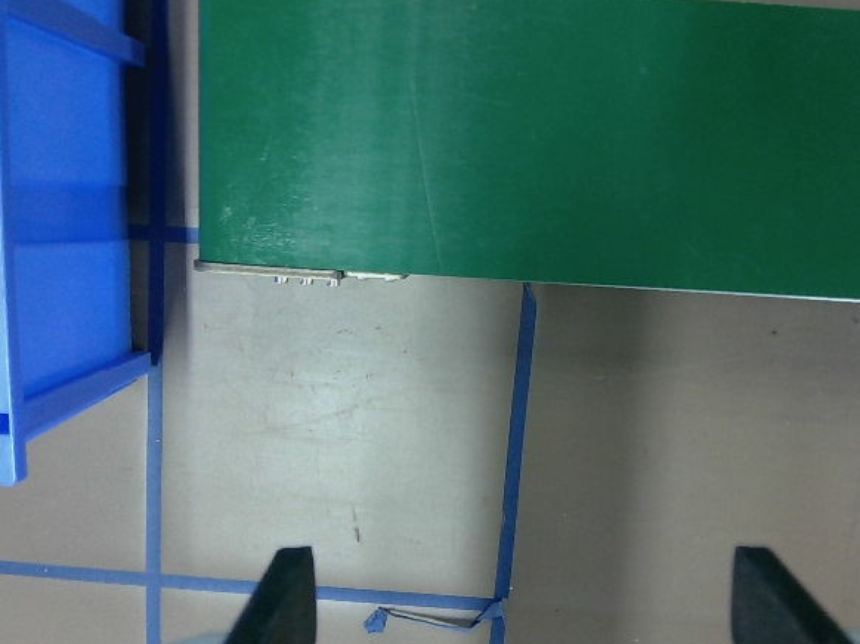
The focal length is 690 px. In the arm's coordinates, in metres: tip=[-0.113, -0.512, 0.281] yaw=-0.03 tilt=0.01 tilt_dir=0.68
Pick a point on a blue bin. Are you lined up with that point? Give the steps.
Blue bin: pixel (67, 356)
Where the gripper would land: (495, 356)
Offset right in the picture ≈ -0.232 m
Offset up in the picture ≈ 0.017 m
Picture right, in the arm's axes = (cos(yaw), sin(yaw)) = (cos(-0.03), sin(-0.03)) = (1.000, -0.030)
Picture up, in the arm's axes = (-sin(yaw), cos(yaw)) = (0.030, 1.000)
Move = offset right · picture right + offset up · picture up = -0.232 · (1.000, -0.030) + 0.017 · (0.030, 1.000) = (-0.231, 0.024) m
Goal = tip + move = (-0.113, -0.512) + (-0.231, 0.024) = (-0.344, -0.488) m
Length of the move = √((-0.231)² + 0.024²) = 0.232 m
Lined up (within 0.02 m)? 0.232 ≥ 0.02, so no
